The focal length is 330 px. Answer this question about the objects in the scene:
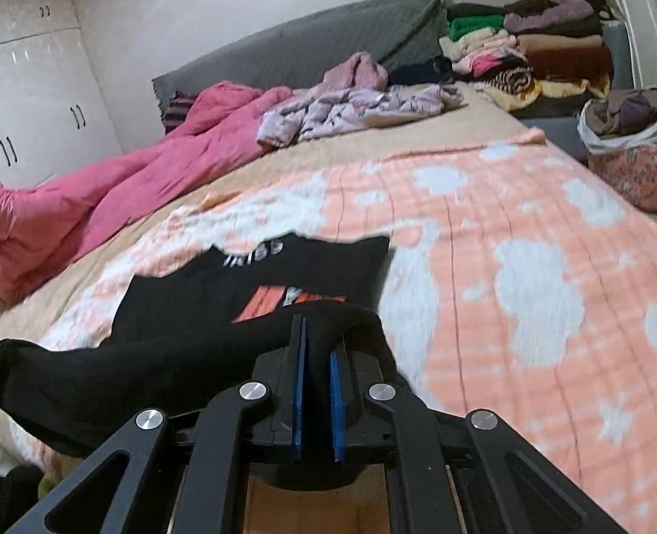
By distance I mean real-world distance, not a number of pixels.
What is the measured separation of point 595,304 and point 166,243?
0.730 m

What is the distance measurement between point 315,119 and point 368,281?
92.5 cm

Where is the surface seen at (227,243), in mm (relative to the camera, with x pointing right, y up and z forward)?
(-173, 39, 550)

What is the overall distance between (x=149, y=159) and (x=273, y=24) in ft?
4.639

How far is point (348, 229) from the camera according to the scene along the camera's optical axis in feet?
1.574

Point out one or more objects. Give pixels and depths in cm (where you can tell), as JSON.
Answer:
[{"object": "black shirt", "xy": [189, 365]}, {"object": "pink duvet", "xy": [69, 213], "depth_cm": 82.3}, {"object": "lilac garment", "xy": [350, 105], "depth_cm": 103.5}, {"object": "lined basket", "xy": [639, 152]}]

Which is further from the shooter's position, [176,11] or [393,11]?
[176,11]

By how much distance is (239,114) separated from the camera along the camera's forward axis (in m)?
1.335

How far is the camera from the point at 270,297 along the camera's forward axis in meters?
0.372

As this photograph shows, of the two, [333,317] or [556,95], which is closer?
[333,317]

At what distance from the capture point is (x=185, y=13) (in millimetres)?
1809

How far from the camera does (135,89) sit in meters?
2.201

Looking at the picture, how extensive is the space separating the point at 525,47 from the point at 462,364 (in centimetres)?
167.1

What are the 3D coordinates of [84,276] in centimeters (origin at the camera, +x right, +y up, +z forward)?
(-61.9, -3.6, 67.6)

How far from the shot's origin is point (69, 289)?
0.623m

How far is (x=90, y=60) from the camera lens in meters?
2.038

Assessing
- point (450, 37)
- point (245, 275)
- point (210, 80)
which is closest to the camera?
point (245, 275)

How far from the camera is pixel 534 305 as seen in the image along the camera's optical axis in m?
0.264
